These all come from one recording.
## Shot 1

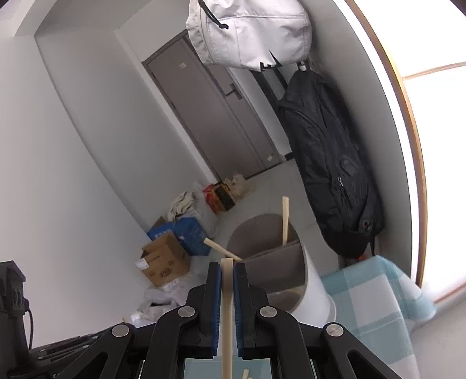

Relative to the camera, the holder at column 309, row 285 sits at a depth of 8.0 inches.
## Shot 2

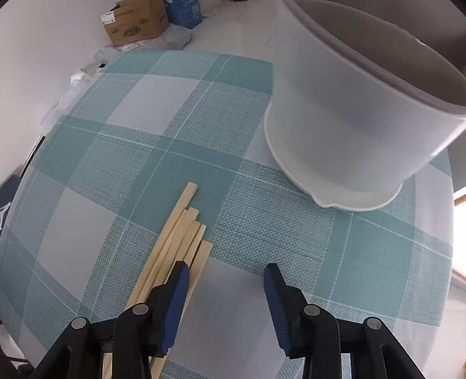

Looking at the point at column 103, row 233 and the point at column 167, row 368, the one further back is the point at column 103, row 233.
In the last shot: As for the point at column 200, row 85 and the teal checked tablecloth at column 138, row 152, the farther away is the point at column 200, row 85.
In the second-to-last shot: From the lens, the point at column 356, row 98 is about 12.0 inches away.
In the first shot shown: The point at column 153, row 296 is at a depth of 44.6 inches.
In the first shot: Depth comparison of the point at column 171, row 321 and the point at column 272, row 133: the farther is the point at column 272, row 133.
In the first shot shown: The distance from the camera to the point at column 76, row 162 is 43.7 inches.
